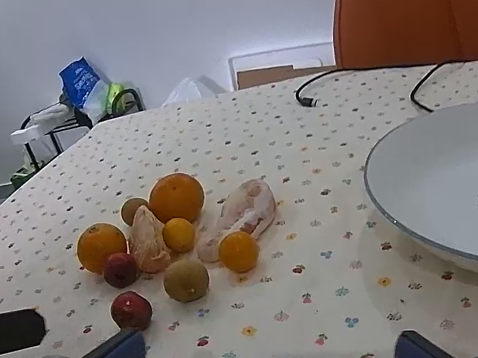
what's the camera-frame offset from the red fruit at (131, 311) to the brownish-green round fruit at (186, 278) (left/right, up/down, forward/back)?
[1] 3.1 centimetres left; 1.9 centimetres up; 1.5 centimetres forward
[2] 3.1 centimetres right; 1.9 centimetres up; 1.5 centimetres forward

[2] 3.1 centimetres right; 1.9 centimetres up; 1.5 centimetres forward

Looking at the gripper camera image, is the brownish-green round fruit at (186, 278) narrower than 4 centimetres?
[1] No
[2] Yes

[2] Yes

